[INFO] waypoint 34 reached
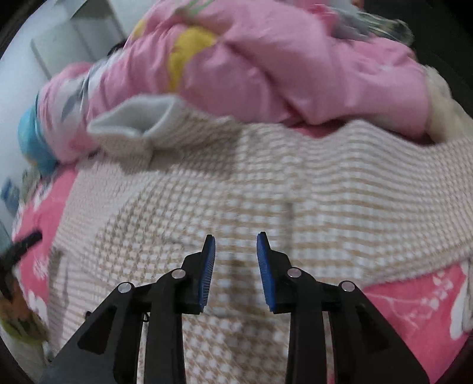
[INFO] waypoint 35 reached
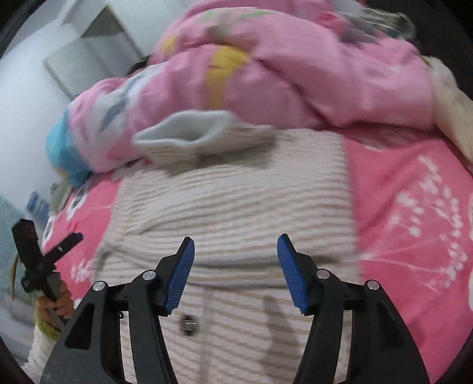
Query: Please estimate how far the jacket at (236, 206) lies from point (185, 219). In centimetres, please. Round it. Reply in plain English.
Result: Estimated: 7 cm.
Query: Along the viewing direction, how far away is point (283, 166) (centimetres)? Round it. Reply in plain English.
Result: That's 25 cm.
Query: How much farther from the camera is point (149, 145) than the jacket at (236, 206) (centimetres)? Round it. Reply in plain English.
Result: I'd say 6 cm.
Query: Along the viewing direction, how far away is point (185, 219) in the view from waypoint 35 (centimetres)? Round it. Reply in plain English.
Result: I'd say 24 cm.
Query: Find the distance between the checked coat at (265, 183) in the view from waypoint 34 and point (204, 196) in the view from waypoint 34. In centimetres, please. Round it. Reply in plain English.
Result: About 7 cm apart.
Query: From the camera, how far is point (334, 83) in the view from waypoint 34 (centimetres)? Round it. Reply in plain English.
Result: 14 cm, roughly.
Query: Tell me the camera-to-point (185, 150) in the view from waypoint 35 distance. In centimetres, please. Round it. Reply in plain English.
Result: Its depth is about 28 cm.
